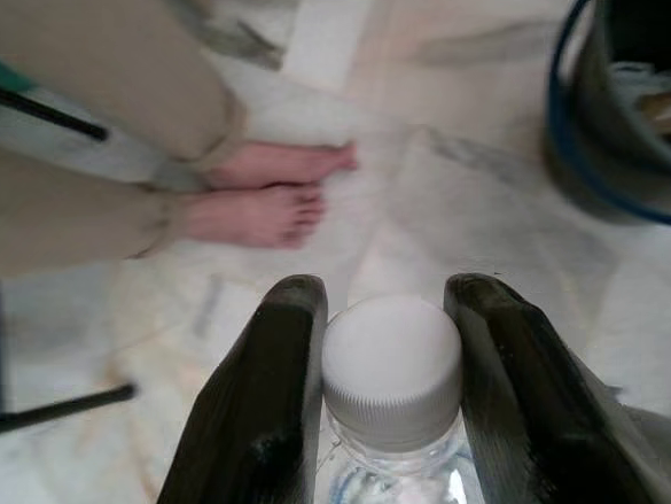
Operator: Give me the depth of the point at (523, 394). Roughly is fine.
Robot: 61 mm
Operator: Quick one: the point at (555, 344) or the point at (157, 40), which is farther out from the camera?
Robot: the point at (157, 40)
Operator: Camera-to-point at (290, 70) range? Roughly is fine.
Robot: 721 mm
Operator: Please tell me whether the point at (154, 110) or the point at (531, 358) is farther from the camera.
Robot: the point at (154, 110)
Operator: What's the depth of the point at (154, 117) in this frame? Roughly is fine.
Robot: 453 mm
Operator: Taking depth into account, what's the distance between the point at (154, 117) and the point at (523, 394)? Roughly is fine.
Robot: 464 mm
